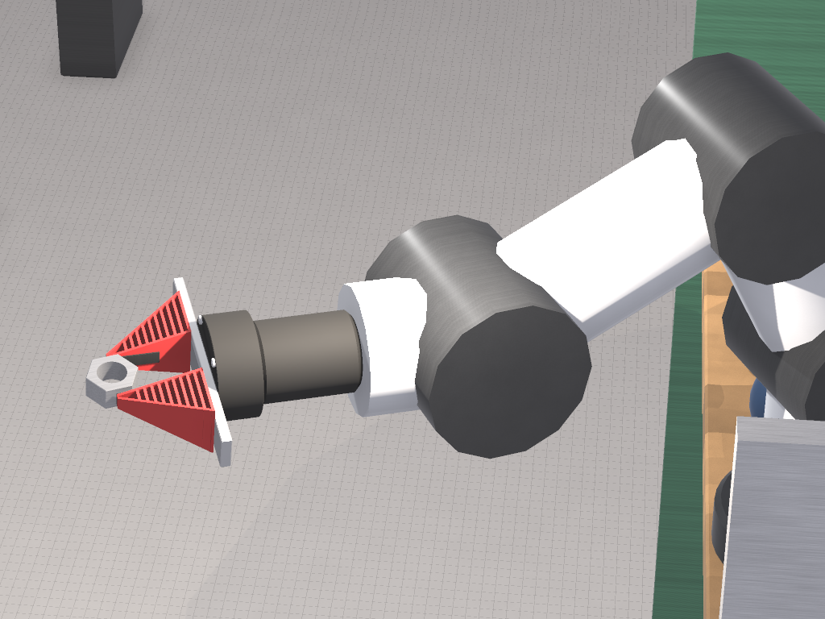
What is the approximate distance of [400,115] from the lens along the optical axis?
4069 mm

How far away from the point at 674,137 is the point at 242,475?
1798 millimetres

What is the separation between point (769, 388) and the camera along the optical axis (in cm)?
162.9

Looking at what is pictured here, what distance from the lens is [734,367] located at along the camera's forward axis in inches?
74.80

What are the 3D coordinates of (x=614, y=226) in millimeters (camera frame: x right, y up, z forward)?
(113, 47, 1486)

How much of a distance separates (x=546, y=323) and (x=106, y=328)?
2.152m

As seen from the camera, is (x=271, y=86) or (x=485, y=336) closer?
(x=485, y=336)

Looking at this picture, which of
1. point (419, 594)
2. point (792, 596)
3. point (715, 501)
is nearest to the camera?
point (792, 596)

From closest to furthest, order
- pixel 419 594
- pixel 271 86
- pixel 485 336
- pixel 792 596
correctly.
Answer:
1. pixel 792 596
2. pixel 485 336
3. pixel 419 594
4. pixel 271 86

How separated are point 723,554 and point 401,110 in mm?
2441

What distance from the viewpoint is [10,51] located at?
13.924ft

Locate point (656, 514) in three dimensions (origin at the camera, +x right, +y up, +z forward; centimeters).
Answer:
(29.4, -24.7, 319.9)

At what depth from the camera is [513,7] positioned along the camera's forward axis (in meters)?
4.398

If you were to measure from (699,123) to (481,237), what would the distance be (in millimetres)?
141

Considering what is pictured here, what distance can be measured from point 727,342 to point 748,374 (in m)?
0.227

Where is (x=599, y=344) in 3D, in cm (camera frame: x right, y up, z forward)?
(24.7, -4.6, 352.1)

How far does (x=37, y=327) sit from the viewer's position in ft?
11.625

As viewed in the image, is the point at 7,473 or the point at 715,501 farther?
the point at 7,473

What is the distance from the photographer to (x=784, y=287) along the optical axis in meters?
1.556

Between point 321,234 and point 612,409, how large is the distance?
1.912 feet

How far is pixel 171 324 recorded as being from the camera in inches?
57.63

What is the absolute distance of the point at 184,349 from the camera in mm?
1466

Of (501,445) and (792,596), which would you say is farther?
(501,445)
